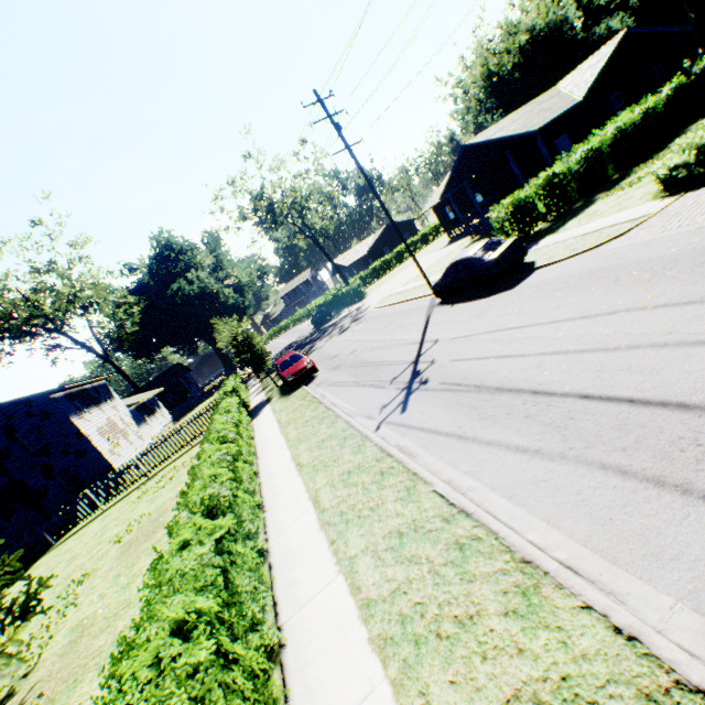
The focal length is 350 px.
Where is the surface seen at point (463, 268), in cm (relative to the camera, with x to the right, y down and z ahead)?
(470, -357, 1495)

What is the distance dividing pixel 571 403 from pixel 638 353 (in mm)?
1447

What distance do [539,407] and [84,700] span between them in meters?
9.90

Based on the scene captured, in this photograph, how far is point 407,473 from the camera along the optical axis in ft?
21.6

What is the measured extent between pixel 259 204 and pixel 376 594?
5270cm

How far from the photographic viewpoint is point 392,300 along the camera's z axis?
26625 millimetres

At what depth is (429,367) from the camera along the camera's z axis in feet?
35.5

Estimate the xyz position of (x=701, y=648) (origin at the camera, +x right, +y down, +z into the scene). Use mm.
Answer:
(2645, 2244, 2674)

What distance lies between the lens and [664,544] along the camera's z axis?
133 inches

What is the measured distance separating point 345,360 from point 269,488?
963 centimetres

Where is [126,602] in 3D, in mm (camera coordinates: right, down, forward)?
(-5800, 6392, 9031)

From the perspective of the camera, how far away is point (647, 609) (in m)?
3.04

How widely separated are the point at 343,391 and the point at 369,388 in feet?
6.07

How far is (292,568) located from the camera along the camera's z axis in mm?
6129

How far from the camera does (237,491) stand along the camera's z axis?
8664 mm

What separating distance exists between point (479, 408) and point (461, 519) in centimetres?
284

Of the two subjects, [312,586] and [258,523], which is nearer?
[312,586]

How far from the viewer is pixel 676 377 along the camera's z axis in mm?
4980

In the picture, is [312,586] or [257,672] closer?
[257,672]

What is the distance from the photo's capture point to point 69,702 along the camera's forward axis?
22.1 feet

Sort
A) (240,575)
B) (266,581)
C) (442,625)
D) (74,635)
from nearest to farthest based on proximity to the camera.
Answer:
(442,625), (240,575), (266,581), (74,635)

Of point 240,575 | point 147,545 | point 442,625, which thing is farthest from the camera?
point 147,545

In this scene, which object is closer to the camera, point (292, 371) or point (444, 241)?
point (292, 371)
